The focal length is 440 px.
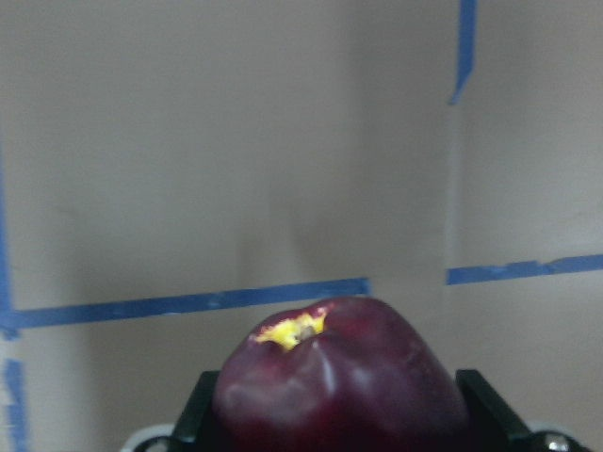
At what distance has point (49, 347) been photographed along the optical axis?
229 millimetres

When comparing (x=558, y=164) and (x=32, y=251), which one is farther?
(x=558, y=164)

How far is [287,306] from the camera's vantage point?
0.806 feet

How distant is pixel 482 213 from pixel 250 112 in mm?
145

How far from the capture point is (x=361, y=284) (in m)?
0.250

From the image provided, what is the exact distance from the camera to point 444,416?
5.38 inches

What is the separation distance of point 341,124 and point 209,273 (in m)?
0.107

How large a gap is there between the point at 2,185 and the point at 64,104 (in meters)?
0.050

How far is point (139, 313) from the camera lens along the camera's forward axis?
234 mm

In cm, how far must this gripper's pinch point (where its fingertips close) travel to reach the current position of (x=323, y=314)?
2.5

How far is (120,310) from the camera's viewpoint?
9.12 inches

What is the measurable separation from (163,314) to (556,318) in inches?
9.38

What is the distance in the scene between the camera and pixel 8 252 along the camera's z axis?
0.717 ft

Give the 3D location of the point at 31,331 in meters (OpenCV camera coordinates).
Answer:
(-0.141, 0.054, 0.226)

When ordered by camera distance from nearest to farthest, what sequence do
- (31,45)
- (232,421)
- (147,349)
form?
(232,421), (31,45), (147,349)

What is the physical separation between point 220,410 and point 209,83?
0.510 ft

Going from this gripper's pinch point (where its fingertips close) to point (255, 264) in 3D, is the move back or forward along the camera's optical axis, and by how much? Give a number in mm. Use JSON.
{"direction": "forward", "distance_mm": 79}

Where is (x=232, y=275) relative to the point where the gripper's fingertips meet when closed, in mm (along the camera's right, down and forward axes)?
(-52, -31, 78)

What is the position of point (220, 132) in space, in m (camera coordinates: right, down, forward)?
(-0.043, -0.049, 0.225)

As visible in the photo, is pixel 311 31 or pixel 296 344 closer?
pixel 296 344

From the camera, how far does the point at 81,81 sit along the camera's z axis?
211 mm

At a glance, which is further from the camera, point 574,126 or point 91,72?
point 574,126

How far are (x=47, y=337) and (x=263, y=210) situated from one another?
13.1 cm

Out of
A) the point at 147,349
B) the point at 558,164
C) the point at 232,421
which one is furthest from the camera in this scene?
the point at 558,164

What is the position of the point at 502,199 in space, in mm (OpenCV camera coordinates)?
(116, -17, 256)

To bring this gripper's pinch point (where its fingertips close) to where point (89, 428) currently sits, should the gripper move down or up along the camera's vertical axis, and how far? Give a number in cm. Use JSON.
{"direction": "down", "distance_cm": 5.3}

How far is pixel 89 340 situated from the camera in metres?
0.232
